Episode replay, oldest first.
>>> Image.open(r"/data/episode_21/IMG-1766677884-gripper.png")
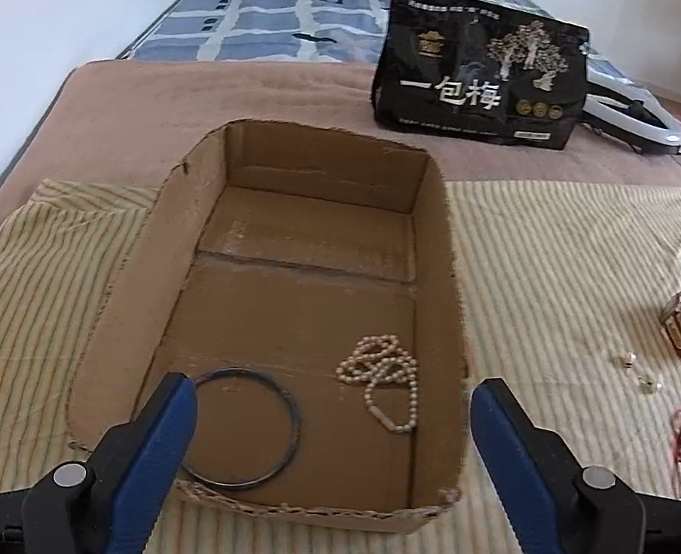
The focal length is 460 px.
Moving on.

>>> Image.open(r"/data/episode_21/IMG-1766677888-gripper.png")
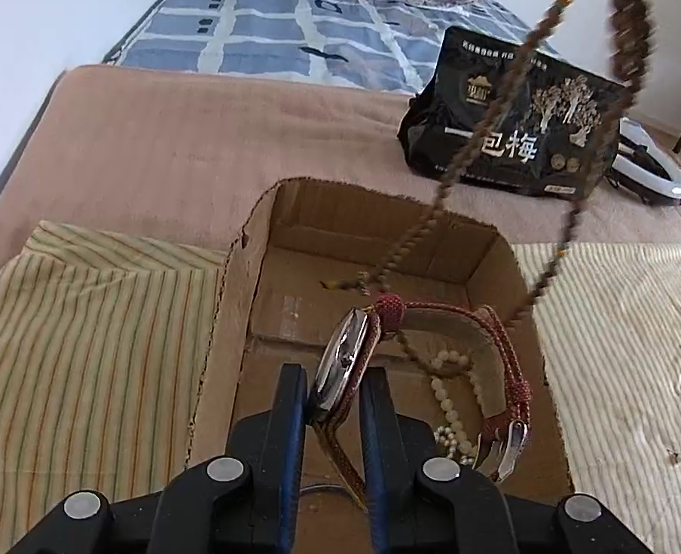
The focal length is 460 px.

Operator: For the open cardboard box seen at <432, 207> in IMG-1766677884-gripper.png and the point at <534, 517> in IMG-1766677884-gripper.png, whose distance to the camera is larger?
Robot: The open cardboard box seen at <432, 207> in IMG-1766677884-gripper.png
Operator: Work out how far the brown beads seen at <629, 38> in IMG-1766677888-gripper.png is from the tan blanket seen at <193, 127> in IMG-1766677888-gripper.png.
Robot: 40.2 cm
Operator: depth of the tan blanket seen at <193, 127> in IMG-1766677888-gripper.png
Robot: 42.6 cm
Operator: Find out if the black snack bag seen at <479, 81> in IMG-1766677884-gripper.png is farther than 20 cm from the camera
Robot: Yep
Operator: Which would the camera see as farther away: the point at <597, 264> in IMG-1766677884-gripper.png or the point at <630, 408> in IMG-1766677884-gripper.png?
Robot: The point at <597, 264> in IMG-1766677884-gripper.png
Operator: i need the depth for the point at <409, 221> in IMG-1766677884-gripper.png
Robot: 36.0 cm
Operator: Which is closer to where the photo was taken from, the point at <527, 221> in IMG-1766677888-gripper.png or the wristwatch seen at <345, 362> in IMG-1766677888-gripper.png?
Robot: The wristwatch seen at <345, 362> in IMG-1766677888-gripper.png
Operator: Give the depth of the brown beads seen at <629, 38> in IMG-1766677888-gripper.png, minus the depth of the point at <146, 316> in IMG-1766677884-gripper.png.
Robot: -13.9 cm
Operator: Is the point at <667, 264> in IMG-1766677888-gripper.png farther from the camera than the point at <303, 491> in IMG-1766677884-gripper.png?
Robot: Yep
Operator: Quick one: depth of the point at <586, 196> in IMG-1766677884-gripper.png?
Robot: 42.6 cm
